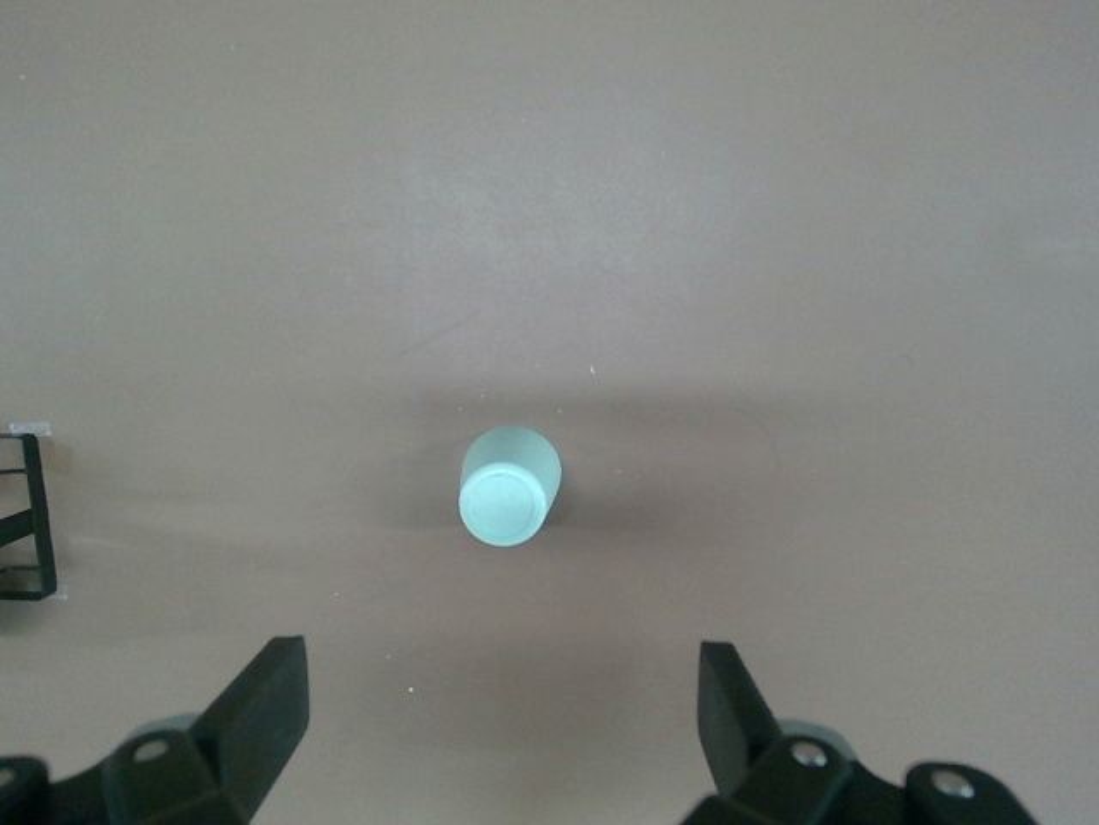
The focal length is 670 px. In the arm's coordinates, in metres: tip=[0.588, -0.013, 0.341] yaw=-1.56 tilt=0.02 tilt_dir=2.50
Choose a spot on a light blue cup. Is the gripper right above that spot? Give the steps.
Light blue cup: pixel (509, 468)
Spot straight below the gripper: (541, 432)
Error right in the picture ≈ -0.019 m
Error up in the picture ≈ -0.010 m
Picture right, in the arm's axes = (cos(yaw), sin(yaw)) = (cos(-1.56), sin(-1.56)) = (0.011, -1.000)
Picture up, in the arm's axes = (-sin(yaw), cos(yaw)) = (1.000, 0.011)
Move = error right × picture right + error up × picture up = -0.019 × (0.011, -1.000) + (-0.010) × (1.000, 0.011) = (-0.010, 0.019) m
Target = tip + move = (0.588, -0.013) + (-0.010, 0.019) = (0.578, 0.006) m
Length of the move = √((-0.010)² + 0.019²) = 0.021 m
Lined up (within 0.02 m)? 0.021 ≥ 0.02, so no
